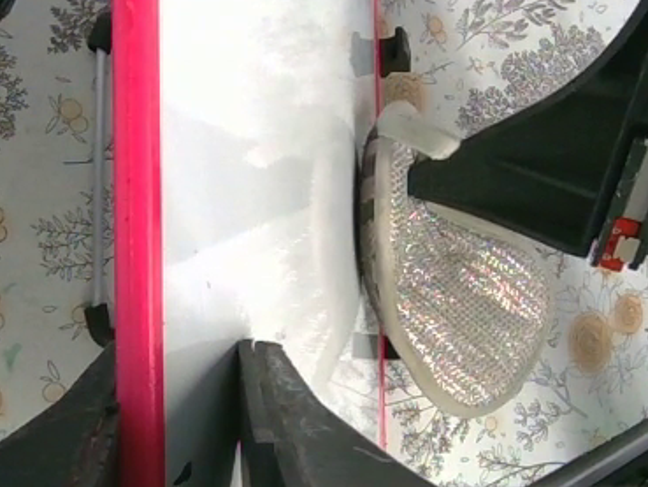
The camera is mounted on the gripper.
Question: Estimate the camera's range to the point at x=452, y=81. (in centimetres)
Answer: It's roughly 46.1 cm from the lens.

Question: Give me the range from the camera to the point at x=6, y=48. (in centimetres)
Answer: I'd estimate 31.8 cm.

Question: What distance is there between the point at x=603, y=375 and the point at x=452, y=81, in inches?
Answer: I'd say 8.4 in.

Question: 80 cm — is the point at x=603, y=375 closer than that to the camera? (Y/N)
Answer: Y.

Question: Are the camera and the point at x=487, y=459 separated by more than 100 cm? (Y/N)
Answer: N.

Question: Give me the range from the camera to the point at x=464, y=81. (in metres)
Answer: I'd estimate 0.466 m.

